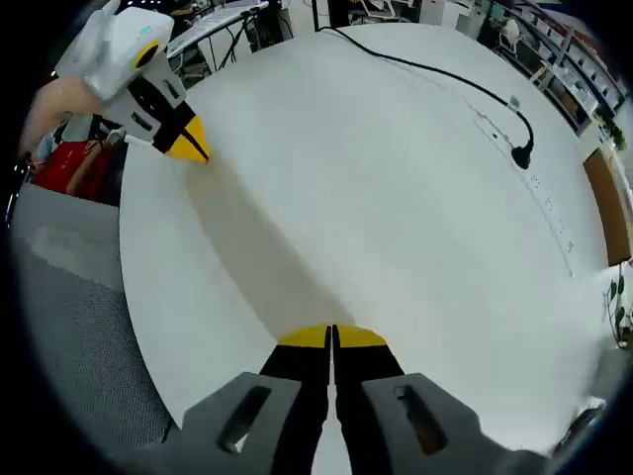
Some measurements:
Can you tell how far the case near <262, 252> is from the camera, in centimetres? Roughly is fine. 19 cm
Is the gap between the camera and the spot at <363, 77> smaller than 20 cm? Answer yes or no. No
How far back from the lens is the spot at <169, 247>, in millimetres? 206 mm
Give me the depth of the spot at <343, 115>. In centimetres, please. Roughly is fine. 25 cm
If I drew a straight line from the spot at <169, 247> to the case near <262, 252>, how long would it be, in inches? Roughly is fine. 5 in
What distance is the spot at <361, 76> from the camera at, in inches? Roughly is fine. 11 in
